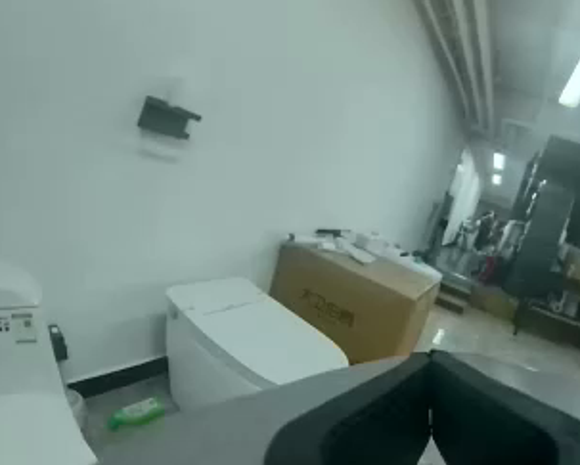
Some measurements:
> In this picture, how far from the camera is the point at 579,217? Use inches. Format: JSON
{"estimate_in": 104.8}
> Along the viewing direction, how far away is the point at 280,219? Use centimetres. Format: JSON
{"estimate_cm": 165.0}
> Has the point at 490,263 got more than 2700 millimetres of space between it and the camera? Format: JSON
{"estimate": true}
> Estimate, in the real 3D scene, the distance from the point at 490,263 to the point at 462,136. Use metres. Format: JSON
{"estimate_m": 2.095}
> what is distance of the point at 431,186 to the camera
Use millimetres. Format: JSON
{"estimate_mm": 3536}
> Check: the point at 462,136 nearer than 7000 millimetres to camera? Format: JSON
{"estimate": true}
